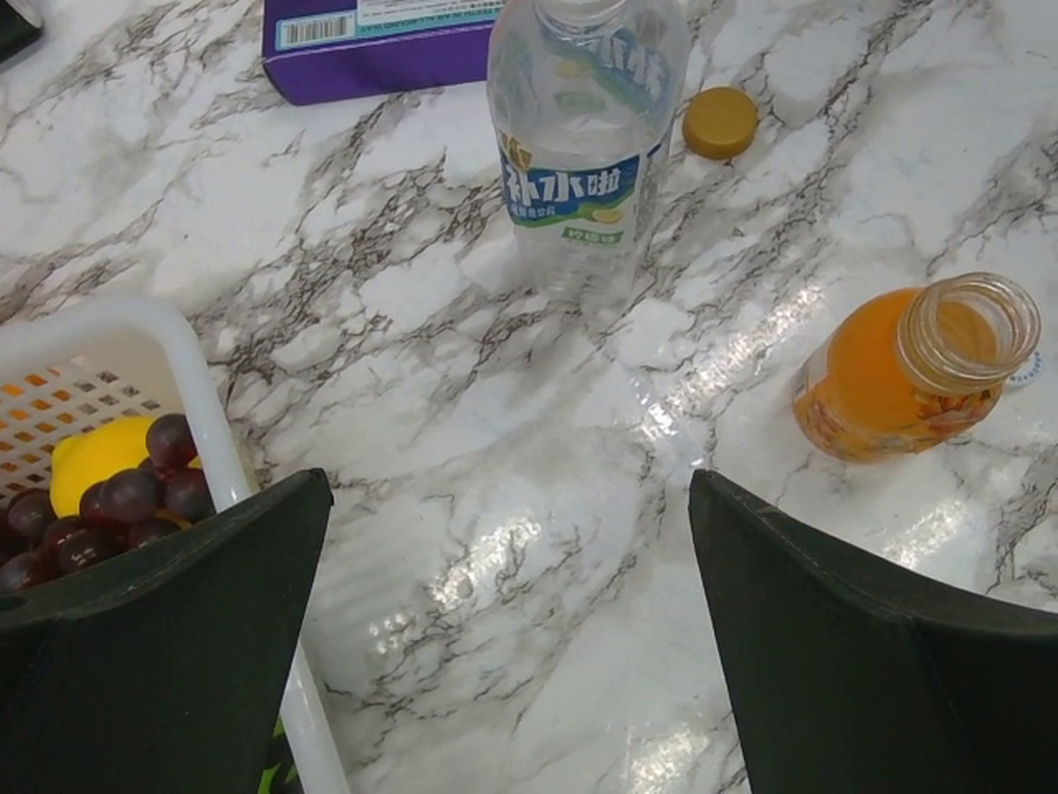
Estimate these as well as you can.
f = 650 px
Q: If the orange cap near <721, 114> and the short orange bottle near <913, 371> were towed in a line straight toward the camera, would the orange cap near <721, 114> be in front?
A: no
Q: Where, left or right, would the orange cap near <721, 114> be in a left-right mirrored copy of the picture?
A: left
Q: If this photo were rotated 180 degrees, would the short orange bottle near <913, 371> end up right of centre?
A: no
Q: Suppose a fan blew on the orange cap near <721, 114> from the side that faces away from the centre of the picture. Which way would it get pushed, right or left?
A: left
